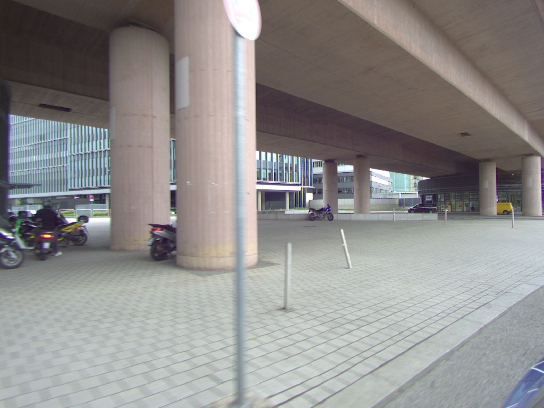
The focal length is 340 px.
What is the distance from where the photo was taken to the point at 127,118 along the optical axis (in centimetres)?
1103

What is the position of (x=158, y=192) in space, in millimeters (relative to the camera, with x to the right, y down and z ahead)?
(-3849, -380, 11444)

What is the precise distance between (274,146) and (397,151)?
2055 cm

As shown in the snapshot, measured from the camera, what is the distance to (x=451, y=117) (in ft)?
83.2

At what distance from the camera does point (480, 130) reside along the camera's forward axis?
30.3 m

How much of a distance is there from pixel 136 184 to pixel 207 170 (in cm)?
462

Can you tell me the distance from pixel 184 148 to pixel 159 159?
4.19 meters

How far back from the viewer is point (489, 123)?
27.9 meters

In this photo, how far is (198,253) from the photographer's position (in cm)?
756

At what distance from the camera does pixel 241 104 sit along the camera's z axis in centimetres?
240

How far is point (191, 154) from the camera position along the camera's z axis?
7613 mm

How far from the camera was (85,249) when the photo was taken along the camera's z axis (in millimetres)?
11339

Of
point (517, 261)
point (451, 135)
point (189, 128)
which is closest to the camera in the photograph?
point (189, 128)

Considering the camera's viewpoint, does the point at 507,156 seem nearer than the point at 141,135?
No

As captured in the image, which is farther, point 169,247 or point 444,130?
point 444,130

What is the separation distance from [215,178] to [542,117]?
137 feet

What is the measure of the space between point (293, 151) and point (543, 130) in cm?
3144

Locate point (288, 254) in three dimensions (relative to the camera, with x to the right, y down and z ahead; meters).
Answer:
(0.46, 1.39, 9.58)

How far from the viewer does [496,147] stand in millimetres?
39644

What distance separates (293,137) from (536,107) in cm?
2342

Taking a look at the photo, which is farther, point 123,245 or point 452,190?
point 452,190

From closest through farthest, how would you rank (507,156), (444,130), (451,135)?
(444,130) < (451,135) < (507,156)

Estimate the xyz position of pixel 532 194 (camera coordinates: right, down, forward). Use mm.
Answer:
(32828, -1116, 42729)
